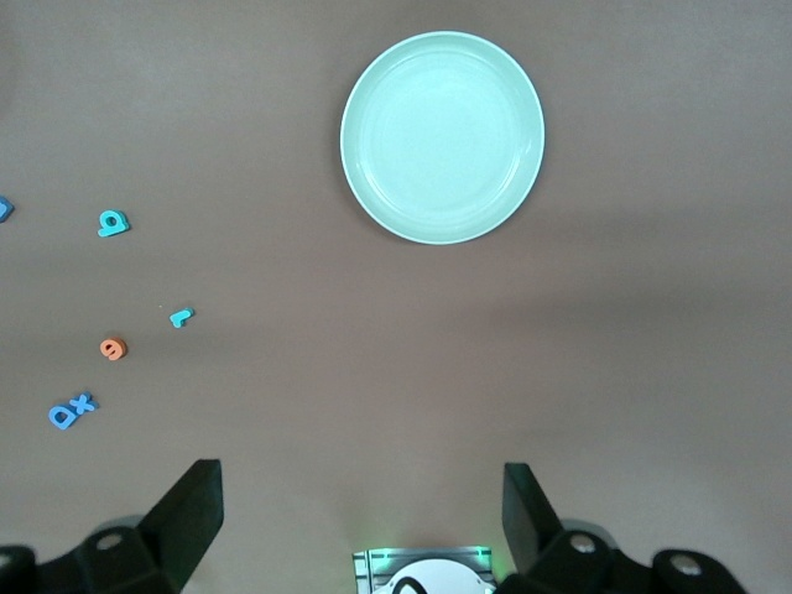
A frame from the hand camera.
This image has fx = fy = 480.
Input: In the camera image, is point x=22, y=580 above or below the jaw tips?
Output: below
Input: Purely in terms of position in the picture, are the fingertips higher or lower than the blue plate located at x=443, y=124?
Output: lower
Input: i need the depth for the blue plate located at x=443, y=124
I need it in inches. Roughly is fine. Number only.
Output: 19
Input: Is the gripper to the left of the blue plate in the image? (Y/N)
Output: Y
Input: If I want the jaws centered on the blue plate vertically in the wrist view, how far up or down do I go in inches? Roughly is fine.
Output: 8 up
